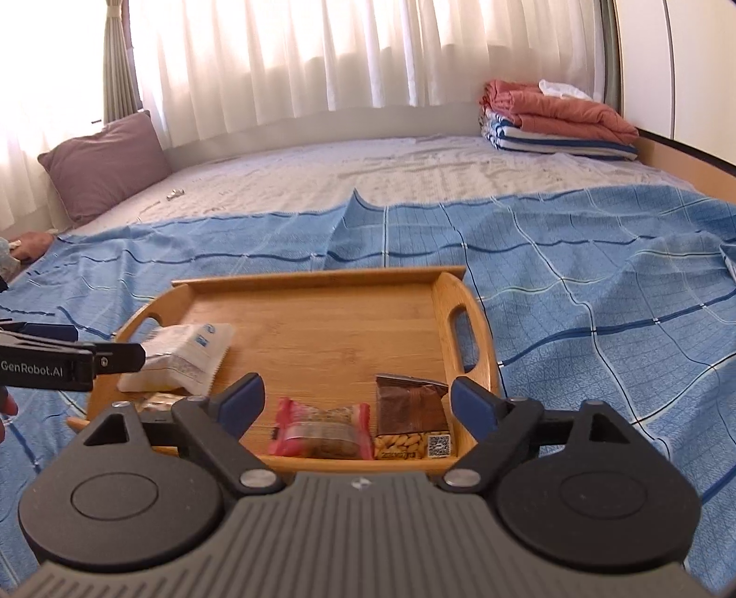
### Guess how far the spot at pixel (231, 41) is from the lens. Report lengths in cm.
115.2cm

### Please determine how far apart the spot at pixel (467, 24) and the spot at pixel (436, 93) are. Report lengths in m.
0.364m

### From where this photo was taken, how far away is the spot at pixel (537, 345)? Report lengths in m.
0.274m

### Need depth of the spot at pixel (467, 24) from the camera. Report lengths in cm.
107.2cm

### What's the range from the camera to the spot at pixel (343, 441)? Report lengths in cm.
21.3cm

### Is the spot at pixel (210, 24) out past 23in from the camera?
Yes

